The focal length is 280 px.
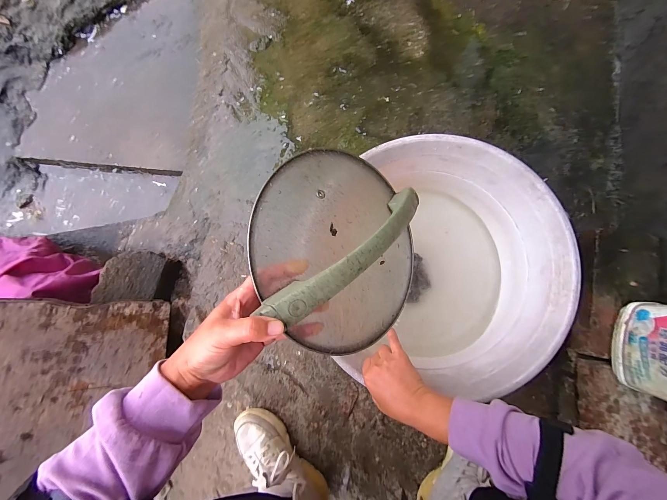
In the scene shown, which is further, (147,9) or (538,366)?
(147,9)

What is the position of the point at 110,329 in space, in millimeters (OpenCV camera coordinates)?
(-451, 160, 574)

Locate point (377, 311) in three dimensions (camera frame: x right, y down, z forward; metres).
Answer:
(0.056, 0.077, 0.356)

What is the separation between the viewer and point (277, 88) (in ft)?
2.282

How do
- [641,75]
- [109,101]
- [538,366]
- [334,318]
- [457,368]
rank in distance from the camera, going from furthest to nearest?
[109,101] → [641,75] → [457,368] → [538,366] → [334,318]

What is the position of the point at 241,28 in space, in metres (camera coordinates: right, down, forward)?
(-0.231, -0.552, 0.710)

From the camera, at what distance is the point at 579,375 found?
1.760 feet

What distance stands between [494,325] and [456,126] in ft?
1.469

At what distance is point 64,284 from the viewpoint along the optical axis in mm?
588

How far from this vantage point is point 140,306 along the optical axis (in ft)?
1.967

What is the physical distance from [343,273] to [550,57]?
31.01 inches

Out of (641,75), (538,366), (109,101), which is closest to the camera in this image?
(538,366)

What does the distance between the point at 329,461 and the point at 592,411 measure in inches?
19.98

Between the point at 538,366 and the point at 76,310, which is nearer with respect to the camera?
the point at 538,366

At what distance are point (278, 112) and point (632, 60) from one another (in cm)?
77.6

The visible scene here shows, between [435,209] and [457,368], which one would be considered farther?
[435,209]

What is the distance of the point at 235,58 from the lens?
707mm

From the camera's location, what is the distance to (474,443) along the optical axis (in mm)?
327

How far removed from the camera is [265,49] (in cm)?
70.3

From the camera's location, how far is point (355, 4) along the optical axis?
0.695m

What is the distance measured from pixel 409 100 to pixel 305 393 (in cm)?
71.2

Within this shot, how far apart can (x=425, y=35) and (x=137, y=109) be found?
0.811 metres

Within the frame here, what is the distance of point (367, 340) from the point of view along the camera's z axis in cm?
35.2
